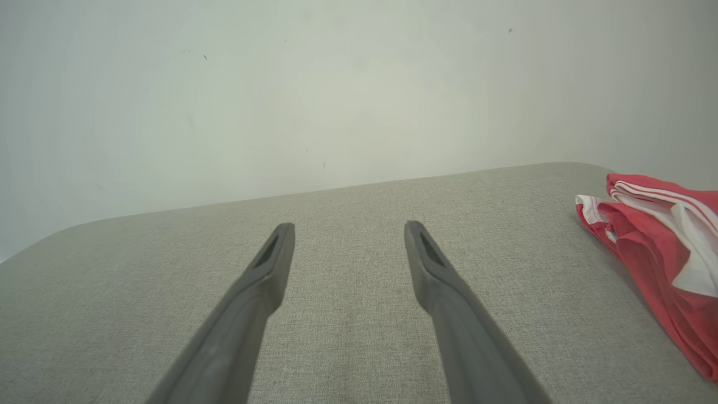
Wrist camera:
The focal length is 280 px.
depth of the garment at (656, 252)
Use millimetres. 187
If you measured from the camera, would the spot at pixel (343, 358) or the spot at pixel (413, 25) be closer? spot at pixel (343, 358)
Which one is more distant from the lens: the spot at pixel (297, 93) or the spot at pixel (495, 343)? spot at pixel (297, 93)
The spot at pixel (175, 86) or the spot at pixel (543, 322), which one's closer? spot at pixel (543, 322)
I want to know how far the spot at pixel (312, 68) is from the camera. Use millimetres. 538
What's the length of the vector from the spot at pixel (495, 343) to the garment at (656, 252), in millimetres? 218
